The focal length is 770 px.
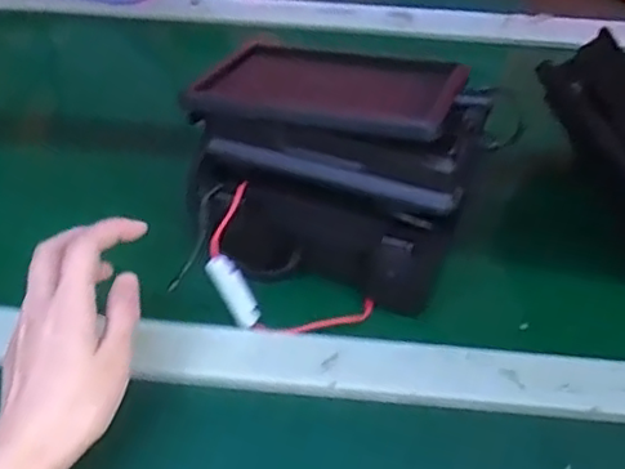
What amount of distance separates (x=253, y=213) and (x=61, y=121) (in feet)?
1.587

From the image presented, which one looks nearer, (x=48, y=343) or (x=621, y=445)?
(x=48, y=343)

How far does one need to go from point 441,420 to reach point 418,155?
16.6 cm

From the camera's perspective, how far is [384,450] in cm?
46.8

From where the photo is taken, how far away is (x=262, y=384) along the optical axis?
1.565ft

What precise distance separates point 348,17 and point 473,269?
12.05 inches

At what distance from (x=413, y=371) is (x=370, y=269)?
0.074 m

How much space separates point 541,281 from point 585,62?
0.585 ft

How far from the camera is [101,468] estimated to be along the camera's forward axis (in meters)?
0.435

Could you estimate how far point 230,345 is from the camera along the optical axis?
0.500 meters

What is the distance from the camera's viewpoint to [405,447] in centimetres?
46.9

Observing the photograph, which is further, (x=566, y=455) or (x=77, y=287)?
(x=566, y=455)

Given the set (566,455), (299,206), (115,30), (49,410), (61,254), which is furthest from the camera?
(115,30)

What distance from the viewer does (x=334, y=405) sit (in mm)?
479

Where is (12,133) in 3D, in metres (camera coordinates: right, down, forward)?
(-0.357, -0.120, 0.906)

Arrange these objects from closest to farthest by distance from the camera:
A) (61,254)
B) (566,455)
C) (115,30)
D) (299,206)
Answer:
(61,254) < (566,455) < (299,206) < (115,30)

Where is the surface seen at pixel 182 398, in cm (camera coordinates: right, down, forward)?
(-7.9, 10.0, 46.4)

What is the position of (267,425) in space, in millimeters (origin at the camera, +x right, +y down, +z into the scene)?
(-28, 117, 467)

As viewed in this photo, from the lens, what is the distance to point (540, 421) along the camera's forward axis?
483mm

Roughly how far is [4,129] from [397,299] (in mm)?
596

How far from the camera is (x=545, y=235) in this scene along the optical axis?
64.3cm

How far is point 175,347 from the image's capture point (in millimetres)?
487

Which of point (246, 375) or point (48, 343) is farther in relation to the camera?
point (246, 375)
